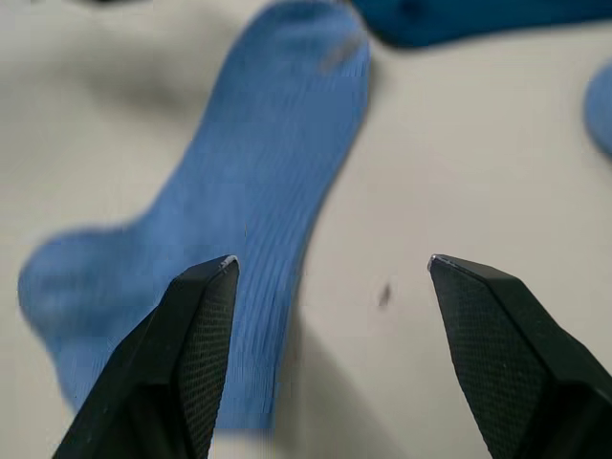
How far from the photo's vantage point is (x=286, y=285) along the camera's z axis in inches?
4.89

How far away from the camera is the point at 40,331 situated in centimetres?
12.8

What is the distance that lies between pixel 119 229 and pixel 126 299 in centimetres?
3.4

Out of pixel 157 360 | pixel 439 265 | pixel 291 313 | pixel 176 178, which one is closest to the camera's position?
pixel 157 360

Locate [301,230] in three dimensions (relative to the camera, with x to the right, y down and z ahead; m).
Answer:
(-0.001, 0.001, 0.136)

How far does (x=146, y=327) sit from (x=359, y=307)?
7.1 centimetres

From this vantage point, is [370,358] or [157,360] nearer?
[157,360]

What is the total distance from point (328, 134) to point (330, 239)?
0.166 feet

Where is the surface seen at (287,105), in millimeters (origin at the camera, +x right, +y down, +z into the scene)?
(-8, -59, 177)

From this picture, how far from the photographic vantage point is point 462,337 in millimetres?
84

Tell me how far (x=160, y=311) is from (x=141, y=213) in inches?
4.24

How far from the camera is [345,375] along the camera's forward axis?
0.361 feet

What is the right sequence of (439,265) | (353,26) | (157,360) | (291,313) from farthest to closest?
(353,26), (291,313), (439,265), (157,360)

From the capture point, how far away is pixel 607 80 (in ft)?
0.49

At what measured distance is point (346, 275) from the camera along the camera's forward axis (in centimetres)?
12.8

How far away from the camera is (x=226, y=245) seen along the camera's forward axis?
0.451 ft

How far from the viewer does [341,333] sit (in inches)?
4.60

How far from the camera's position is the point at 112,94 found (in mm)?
222

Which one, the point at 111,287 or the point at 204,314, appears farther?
the point at 111,287

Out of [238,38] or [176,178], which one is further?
[238,38]

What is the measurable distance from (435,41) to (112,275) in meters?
0.18

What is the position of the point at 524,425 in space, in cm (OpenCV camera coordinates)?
(3.7, 3.3, 6.2)

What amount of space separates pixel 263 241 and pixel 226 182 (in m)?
0.04
